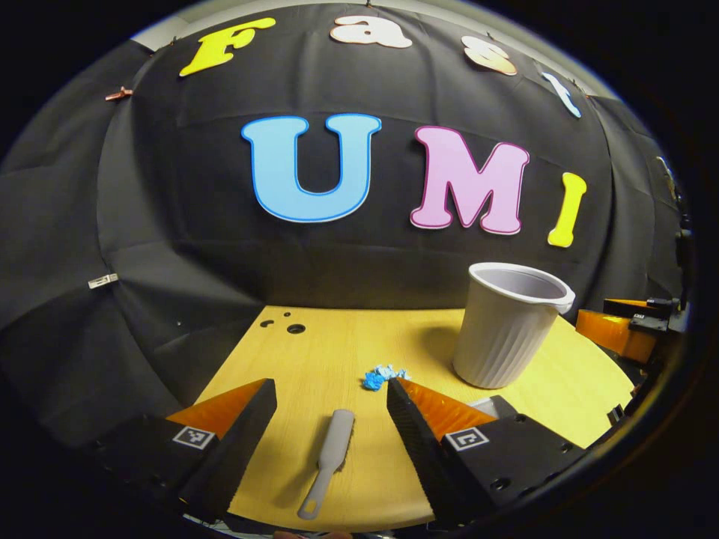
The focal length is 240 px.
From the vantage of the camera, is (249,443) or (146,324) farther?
(146,324)

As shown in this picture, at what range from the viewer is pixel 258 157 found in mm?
522

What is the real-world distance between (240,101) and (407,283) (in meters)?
0.785

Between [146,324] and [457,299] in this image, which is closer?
[146,324]

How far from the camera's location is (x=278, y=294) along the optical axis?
2.303ft

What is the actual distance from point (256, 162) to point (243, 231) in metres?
0.222

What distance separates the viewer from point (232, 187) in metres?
0.553

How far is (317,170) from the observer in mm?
556

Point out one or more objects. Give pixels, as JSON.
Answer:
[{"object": "broom", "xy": [328, 458]}]

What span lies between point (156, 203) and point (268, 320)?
1.811 feet

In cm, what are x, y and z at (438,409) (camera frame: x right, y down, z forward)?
(4.2, 8.0, 9.7)

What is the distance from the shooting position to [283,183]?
562mm

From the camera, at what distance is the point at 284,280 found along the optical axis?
2.238 ft

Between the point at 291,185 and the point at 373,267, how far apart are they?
339 millimetres

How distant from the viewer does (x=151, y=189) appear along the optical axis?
48.4 cm

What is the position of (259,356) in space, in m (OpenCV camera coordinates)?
(-0.233, 0.237, 0.498)

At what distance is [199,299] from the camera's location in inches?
24.73
